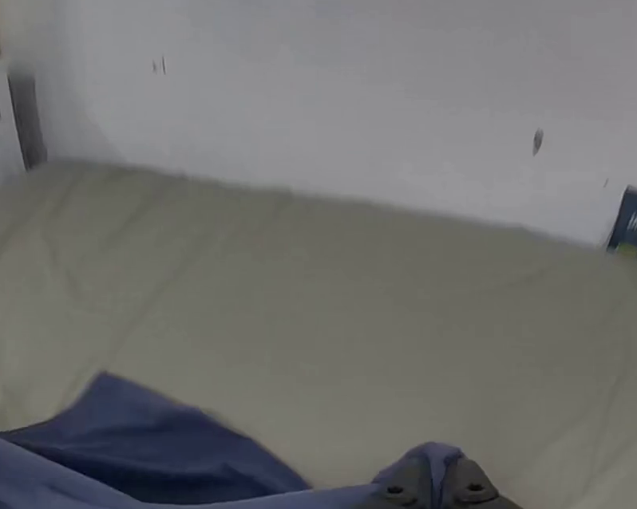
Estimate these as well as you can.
Input: From where the camera stands, is the spot at pixel column 521, row 240 or the spot at pixel column 300, row 339 closer?
Output: spot at pixel column 300, row 339
Input: Please estimate how far the spot at pixel column 497, row 425 lies from the spot at pixel column 521, row 240. Answer in centimetres.
Output: 54.1
Input: Depth reading at the spot at pixel column 497, row 425? Answer in centimetres.
Output: 50.7
Input: Along the viewing direction, how far away is the spot at pixel column 169, row 428? Answer in centimetres.
Output: 51.5
Input: Is the spot at pixel column 555, row 356 farther from the camera than the spot at pixel column 567, row 150? Yes or no?
Output: no
Input: How far away does the spot at pixel column 434, row 183 sit from the point where this was shot? Answer in centimetres.
Output: 101.8
Input: How far off is the spot at pixel column 555, row 356 from the spot at pixel column 169, row 428? Answer in centimetres.
Output: 55.0
Input: Estimate, in the real 3D scene, the distance from the spot at pixel column 434, row 183 to the spot at pixel column 567, row 150. Answer in centimetres.
Output: 31.5
